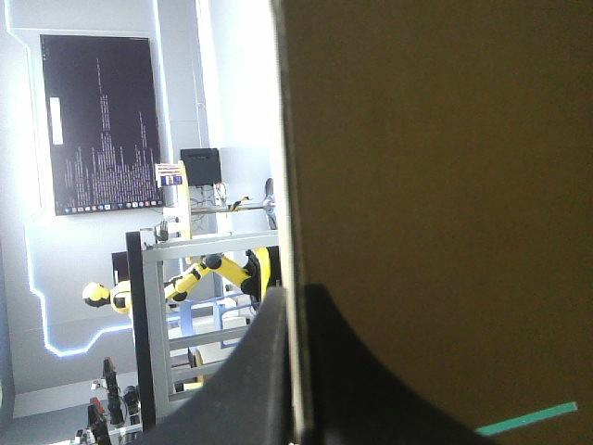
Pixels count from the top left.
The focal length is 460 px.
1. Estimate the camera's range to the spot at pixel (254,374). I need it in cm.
7.7 cm
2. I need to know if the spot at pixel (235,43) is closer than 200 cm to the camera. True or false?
false
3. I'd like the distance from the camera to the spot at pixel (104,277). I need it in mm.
4629 mm
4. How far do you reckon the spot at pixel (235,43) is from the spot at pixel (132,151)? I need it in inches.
60.7 in
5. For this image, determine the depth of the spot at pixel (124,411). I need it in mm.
2082 mm
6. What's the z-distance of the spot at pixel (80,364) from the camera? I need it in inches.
179.4 in
